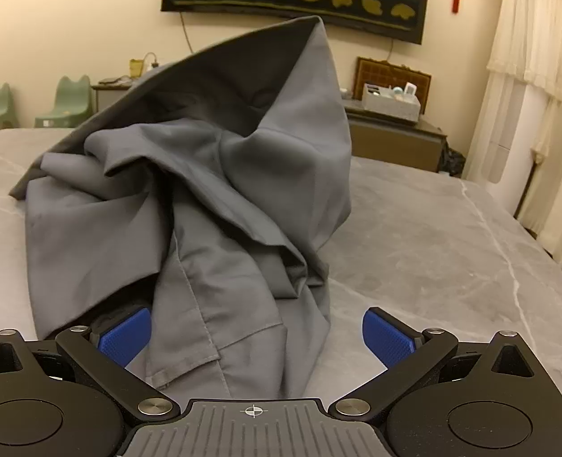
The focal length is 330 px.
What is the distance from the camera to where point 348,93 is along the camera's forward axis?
1770mm

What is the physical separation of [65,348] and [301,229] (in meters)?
0.28

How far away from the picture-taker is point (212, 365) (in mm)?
202

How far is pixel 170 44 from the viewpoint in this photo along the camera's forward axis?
1.70 meters

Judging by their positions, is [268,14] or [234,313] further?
[268,14]

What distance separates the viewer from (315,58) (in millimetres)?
395

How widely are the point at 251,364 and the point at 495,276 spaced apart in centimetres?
40.8

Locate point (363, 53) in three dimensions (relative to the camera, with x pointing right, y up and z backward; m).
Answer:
(0.489, 1.006, -1.709)

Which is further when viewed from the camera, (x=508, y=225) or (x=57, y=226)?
(x=508, y=225)

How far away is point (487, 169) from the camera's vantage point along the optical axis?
1605 millimetres

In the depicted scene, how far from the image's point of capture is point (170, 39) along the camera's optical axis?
1.69 m

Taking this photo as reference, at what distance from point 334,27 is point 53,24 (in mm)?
1837

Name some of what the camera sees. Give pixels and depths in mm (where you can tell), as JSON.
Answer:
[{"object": "grey marble table", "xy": [452, 265], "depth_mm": 432}, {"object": "crumpled grey garment", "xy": [197, 167]}]

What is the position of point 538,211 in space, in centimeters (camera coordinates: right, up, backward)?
(154.6, 12.0, -156.9)

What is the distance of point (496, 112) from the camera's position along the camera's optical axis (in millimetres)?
1477

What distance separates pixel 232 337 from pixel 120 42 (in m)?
2.13

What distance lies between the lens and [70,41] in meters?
1.64

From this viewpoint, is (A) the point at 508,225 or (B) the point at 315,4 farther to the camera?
(B) the point at 315,4
